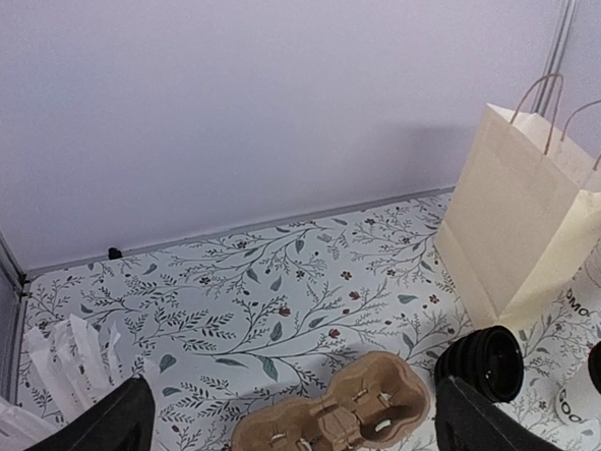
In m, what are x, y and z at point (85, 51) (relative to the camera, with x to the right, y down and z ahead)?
(-0.265, -0.217, 0.336)

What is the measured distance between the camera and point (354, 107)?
1.795ft

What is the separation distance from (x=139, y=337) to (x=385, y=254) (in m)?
0.40

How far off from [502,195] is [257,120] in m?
0.36

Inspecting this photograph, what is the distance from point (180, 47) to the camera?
38.7cm

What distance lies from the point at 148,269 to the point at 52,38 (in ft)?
1.19

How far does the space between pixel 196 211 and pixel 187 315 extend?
0.607 ft

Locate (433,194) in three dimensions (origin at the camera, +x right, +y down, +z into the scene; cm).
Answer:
(29.2, -6.7, 72.2)

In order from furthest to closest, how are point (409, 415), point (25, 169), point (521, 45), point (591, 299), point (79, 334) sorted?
point (521, 45) > point (591, 299) > point (25, 169) > point (409, 415) > point (79, 334)

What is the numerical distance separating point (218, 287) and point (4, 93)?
16.18 inches

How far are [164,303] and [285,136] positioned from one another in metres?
0.31

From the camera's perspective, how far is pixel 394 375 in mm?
364

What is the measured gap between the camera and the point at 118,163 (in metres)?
0.45

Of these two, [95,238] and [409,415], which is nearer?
[409,415]

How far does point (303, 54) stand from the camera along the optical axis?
0.46 metres

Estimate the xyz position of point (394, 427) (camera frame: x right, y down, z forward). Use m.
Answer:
(0.098, 0.208, 0.309)

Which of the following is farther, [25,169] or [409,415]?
[25,169]

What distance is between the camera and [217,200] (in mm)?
561

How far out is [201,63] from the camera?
413mm

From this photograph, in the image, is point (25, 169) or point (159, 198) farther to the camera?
point (159, 198)

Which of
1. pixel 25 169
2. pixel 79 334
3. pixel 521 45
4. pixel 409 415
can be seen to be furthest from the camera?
pixel 521 45

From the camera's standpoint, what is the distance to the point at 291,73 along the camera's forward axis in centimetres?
47.0

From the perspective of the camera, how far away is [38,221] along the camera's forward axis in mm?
442
